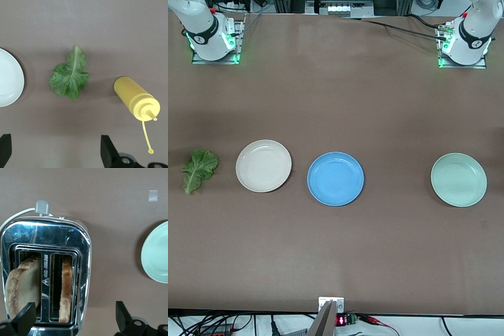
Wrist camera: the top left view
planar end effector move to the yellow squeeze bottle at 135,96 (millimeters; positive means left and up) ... [-173, 6]
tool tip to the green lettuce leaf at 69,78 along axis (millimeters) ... 319
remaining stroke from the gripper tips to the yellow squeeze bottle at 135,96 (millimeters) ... 193
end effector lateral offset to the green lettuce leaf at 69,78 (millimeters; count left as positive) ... -20
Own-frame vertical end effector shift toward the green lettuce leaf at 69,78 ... up
